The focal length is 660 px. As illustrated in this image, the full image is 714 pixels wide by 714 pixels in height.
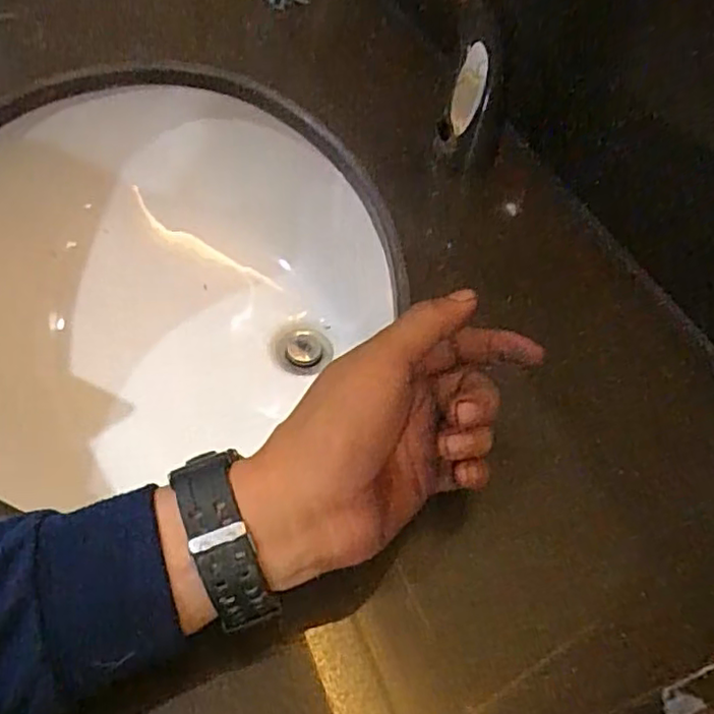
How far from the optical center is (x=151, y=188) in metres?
0.664

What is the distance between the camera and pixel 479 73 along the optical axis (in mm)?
459

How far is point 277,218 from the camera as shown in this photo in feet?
2.110

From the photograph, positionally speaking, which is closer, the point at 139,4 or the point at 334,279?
the point at 334,279

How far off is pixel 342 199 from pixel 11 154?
0.955 ft

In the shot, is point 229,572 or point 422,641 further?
point 422,641

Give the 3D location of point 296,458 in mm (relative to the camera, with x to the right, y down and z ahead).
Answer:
(-25, 41, 262)

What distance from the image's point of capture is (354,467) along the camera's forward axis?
26.3 cm

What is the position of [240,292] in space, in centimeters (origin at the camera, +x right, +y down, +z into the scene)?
(-11.9, -6.5, 65.9)

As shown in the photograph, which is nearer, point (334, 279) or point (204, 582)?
point (204, 582)

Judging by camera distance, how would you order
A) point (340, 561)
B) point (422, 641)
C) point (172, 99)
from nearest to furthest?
1. point (340, 561)
2. point (422, 641)
3. point (172, 99)

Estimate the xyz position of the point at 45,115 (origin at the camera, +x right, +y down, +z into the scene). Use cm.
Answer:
(-29.0, -22.5, 59.1)

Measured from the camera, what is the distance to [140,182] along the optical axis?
66.2 centimetres

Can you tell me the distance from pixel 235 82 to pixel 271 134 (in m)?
0.054

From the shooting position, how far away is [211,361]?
0.642 meters

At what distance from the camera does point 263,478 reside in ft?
0.854

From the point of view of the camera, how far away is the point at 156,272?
65.8 centimetres

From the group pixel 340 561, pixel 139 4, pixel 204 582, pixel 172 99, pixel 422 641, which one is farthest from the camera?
pixel 139 4

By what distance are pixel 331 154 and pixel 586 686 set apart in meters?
0.469

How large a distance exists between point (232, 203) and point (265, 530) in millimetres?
462

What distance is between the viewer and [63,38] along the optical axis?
0.987 metres

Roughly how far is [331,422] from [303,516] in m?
0.039

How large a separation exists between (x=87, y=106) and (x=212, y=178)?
13.1 centimetres
